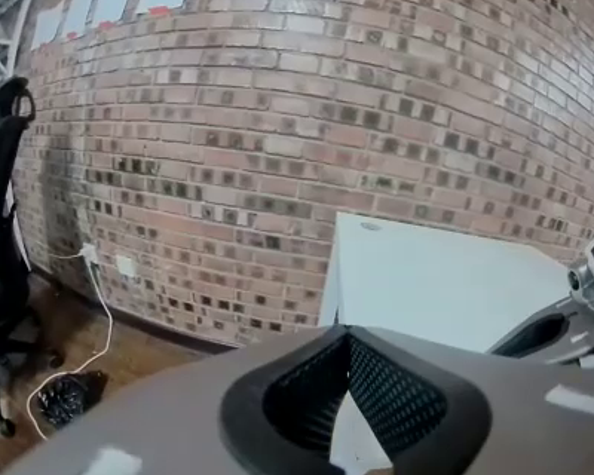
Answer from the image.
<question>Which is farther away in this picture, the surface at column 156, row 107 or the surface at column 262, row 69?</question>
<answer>the surface at column 156, row 107</answer>
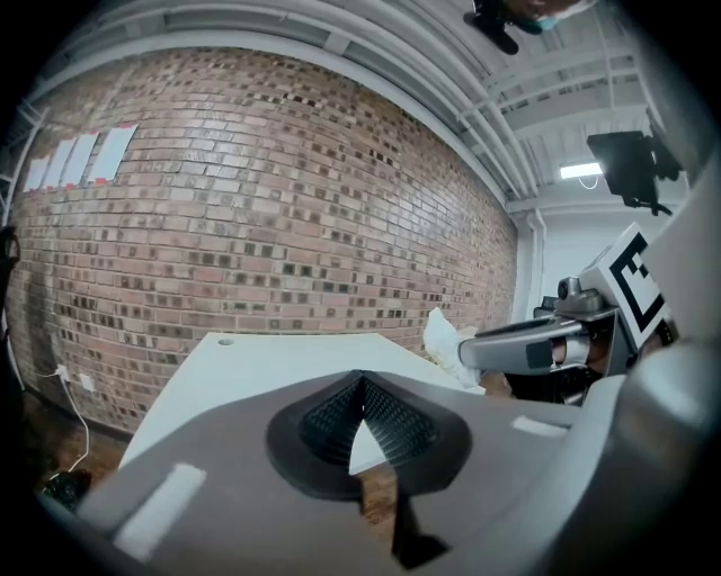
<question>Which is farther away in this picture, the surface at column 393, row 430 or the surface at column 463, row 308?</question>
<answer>the surface at column 463, row 308</answer>
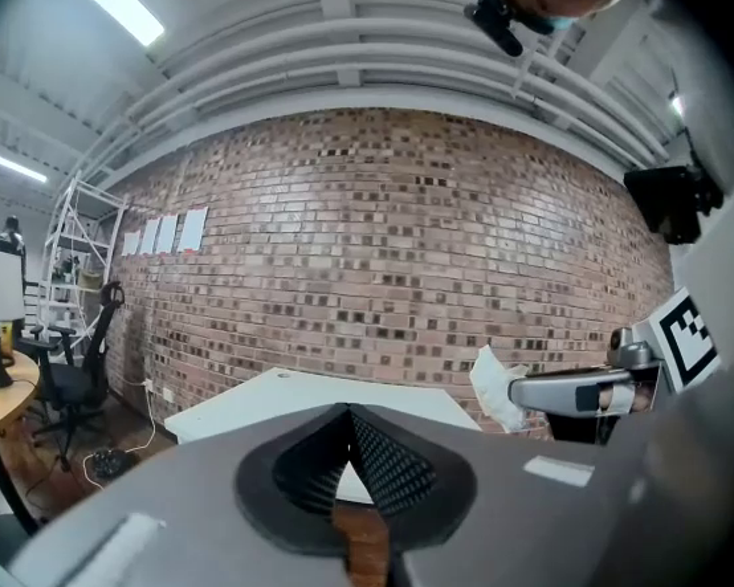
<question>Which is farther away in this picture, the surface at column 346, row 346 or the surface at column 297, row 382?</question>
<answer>the surface at column 346, row 346</answer>
